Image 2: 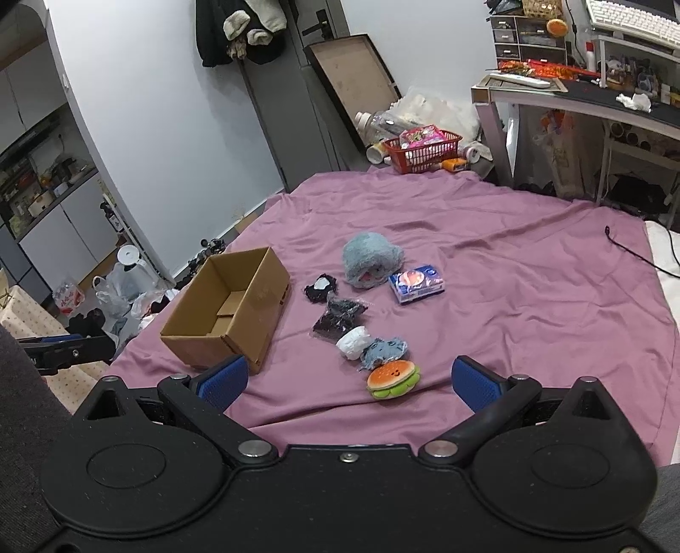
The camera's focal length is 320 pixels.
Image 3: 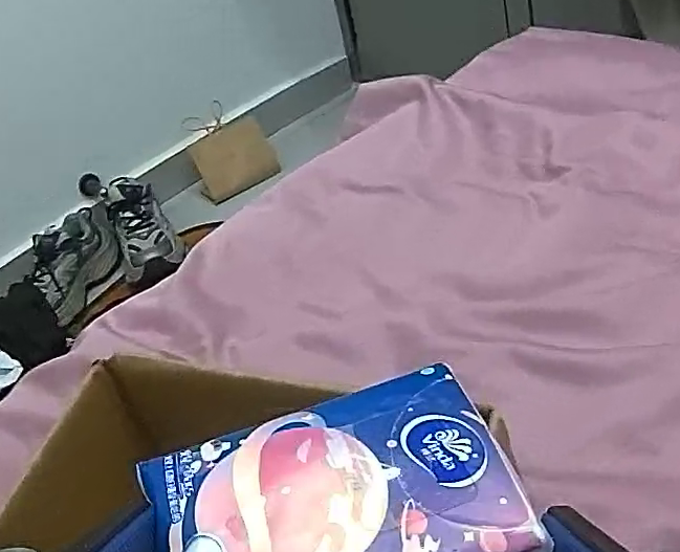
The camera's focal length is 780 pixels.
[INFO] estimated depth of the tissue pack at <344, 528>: 12.4 cm
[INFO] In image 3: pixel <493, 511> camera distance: 12.4 cm
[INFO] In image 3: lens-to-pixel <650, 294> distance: 36.2 cm
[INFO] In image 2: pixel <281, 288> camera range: 53.9 cm
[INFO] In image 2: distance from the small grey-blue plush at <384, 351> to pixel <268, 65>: 161.1 cm
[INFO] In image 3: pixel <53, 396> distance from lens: 40.3 cm
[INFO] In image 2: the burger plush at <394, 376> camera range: 33.5 cm
